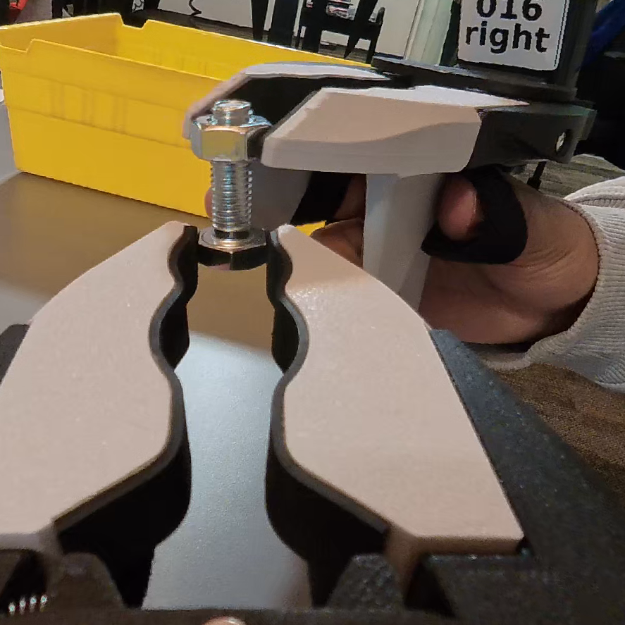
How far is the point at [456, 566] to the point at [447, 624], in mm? 10
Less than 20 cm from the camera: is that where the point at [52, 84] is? no
